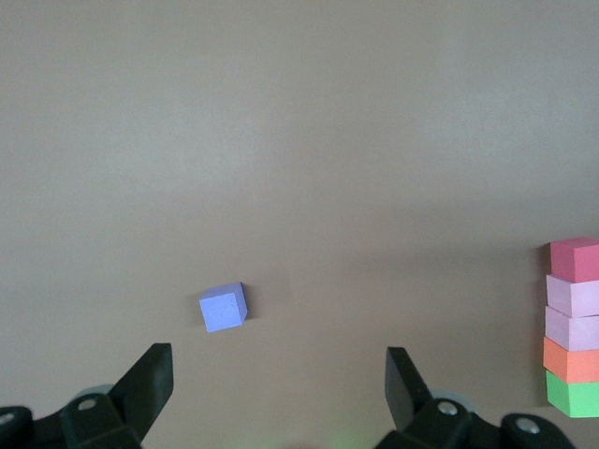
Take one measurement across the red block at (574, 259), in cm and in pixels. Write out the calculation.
Actual span ≈ 7.7 cm
Edges: (574, 238), (574, 282)
Apparent span = 282 - 238 = 44 px
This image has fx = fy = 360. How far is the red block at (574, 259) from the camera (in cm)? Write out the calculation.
Depth = focal length · actual span / apparent span = 360 · 7.7 / 44 = 63.0 cm
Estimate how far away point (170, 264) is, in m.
0.659
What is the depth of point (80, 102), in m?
0.619
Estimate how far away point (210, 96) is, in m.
0.615
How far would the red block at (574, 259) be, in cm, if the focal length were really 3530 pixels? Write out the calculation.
Depth = focal length · actual span / apparent span = 3530 · 7.7 / 44 = 617.8 cm
